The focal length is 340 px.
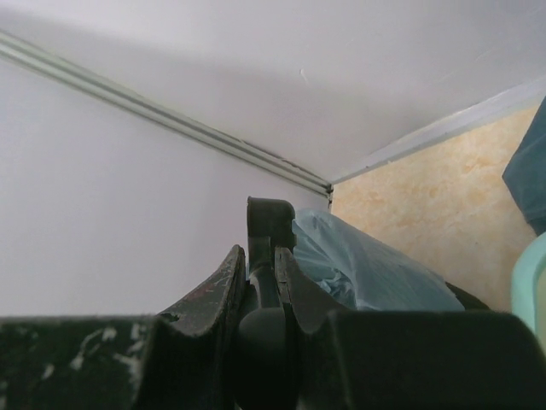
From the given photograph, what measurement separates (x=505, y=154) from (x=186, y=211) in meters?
0.547

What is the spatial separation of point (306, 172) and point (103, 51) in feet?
1.598

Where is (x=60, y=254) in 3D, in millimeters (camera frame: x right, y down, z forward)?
(-347, 77, 539)

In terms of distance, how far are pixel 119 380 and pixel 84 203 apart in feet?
2.053

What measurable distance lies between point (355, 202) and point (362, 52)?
31.9cm

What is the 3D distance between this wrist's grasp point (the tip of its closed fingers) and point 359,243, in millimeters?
155

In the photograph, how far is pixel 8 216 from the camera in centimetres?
51.4

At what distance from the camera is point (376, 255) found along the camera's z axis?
28.7cm

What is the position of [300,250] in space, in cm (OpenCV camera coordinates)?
(3.4, 5.3, 41.2)

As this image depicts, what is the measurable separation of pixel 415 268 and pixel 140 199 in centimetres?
49.7

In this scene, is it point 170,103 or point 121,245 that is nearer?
point 121,245

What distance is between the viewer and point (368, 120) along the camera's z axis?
24.23 inches

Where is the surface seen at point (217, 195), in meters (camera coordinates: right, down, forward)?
(-0.117, -0.027, 0.712)

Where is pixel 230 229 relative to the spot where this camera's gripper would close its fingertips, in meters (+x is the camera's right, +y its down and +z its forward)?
(-0.086, 0.025, 0.563)

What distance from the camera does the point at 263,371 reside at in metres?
0.076

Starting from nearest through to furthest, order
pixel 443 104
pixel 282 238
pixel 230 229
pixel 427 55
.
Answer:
1. pixel 282 238
2. pixel 427 55
3. pixel 443 104
4. pixel 230 229

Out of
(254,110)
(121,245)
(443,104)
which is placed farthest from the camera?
(254,110)

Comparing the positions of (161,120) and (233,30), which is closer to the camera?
(233,30)

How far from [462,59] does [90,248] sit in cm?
64.5

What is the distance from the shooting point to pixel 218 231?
69.6cm

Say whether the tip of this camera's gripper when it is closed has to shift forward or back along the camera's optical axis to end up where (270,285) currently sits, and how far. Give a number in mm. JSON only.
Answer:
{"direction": "back", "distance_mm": 26}

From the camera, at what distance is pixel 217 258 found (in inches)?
26.84

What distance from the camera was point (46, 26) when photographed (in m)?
0.524

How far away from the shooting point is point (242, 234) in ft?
2.376

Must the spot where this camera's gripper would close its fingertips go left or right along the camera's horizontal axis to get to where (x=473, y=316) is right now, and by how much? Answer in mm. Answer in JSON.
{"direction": "right", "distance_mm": 25}

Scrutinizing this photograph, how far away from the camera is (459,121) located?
552 mm

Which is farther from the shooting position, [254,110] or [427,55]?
[254,110]
